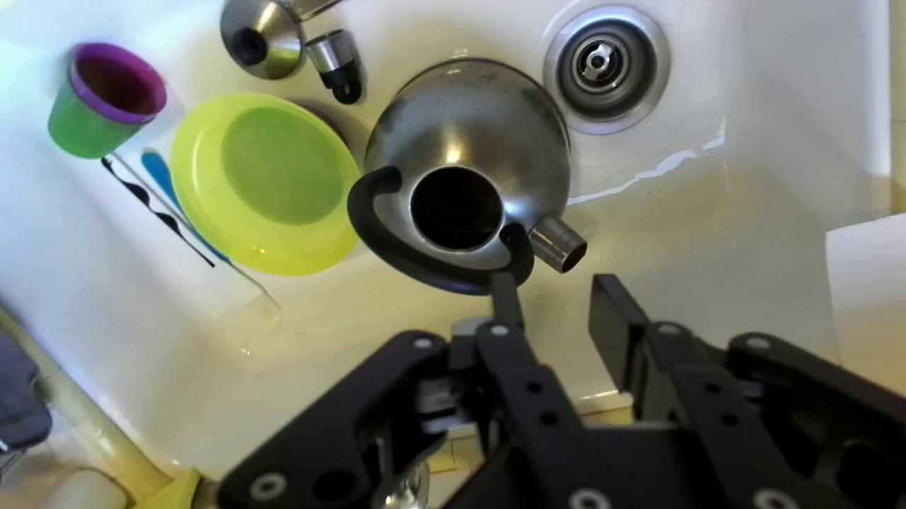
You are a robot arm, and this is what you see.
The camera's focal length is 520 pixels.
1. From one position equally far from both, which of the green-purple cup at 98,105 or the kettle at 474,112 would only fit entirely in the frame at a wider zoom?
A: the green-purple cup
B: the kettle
B
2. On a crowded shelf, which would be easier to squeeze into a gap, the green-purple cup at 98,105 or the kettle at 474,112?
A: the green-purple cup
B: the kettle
A
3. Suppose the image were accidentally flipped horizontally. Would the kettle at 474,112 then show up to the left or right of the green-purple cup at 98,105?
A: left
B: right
A
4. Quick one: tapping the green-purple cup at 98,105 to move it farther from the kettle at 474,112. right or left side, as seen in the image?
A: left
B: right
B
